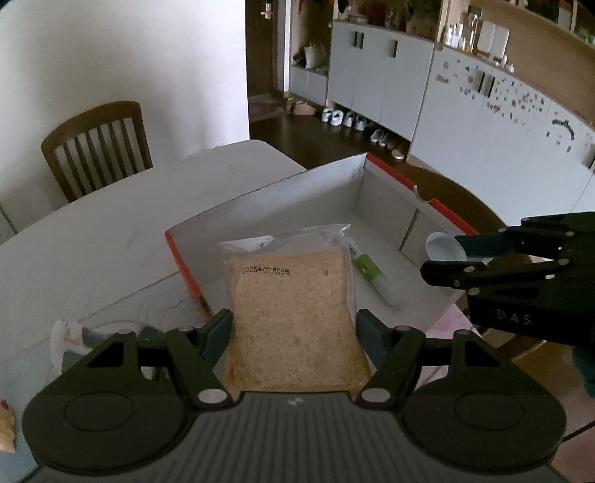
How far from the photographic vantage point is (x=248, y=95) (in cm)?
271.5

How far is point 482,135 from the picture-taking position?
1332 millimetres

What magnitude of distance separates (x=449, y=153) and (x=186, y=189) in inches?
69.36

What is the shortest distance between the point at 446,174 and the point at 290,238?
6.289 ft

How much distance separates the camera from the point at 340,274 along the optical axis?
16.4 centimetres

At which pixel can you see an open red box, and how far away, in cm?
(323,197), 36.3 cm

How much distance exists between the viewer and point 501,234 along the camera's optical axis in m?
0.165

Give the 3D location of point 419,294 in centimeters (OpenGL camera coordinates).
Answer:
(16.0, -6.3, -33.2)

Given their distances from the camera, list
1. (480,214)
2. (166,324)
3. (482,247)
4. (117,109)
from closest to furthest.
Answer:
(482,247) < (166,324) < (480,214) < (117,109)

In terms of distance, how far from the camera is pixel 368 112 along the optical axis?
2047 mm

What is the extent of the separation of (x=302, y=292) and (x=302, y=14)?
3100 mm

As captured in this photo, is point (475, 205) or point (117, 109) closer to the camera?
point (475, 205)

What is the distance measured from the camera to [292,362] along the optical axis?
12.7cm

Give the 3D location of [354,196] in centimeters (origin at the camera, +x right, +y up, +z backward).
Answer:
(8.8, 7.4, -40.4)

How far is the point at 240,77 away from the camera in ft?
3.547

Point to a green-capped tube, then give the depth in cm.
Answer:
[372,275], 33.7 cm

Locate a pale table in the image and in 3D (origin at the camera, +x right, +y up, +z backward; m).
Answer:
[111, 238], at (-0.297, 0.013, -0.378)

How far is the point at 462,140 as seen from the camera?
1476 mm

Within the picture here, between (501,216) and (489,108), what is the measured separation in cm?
70.2

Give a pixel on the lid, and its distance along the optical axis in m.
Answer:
(444, 247), 0.197 m

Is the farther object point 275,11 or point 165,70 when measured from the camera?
point 275,11
